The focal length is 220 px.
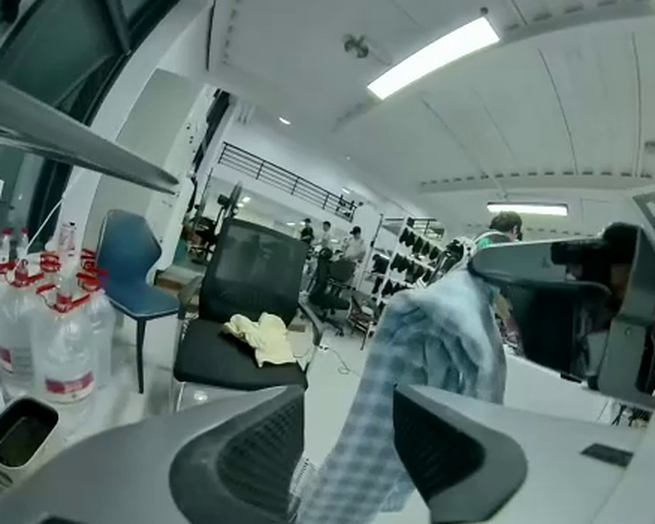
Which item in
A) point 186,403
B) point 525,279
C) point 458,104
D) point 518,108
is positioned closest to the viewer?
point 525,279

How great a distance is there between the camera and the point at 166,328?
5.168 feet

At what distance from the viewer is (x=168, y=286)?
222.8 cm

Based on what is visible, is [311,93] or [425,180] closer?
[311,93]

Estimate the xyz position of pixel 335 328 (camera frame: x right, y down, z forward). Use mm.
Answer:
(111, 964, 3188)

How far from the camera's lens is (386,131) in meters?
2.80

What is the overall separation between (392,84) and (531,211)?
255.1cm

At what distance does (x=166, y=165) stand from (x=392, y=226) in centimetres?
304.5

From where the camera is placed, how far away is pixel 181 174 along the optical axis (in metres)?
1.85

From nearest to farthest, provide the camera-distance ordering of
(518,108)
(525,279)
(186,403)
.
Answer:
(525,279) → (186,403) → (518,108)

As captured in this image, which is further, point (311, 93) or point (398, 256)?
point (398, 256)

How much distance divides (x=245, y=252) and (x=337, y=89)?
2.42 metres

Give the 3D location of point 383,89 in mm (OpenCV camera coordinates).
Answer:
(461, -1537, 1703)

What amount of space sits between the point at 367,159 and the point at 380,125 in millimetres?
1013

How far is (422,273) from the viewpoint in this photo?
351.7cm

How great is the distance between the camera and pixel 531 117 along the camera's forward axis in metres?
1.49

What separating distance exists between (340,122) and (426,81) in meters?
1.43

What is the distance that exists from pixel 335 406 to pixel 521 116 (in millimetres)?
3052

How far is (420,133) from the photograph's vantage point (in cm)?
257.1

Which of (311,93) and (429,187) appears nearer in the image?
(311,93)

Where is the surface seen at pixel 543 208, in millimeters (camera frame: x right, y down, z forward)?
(2814, -747, 2202)

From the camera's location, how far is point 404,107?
7.333 feet

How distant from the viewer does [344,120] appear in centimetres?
283.5
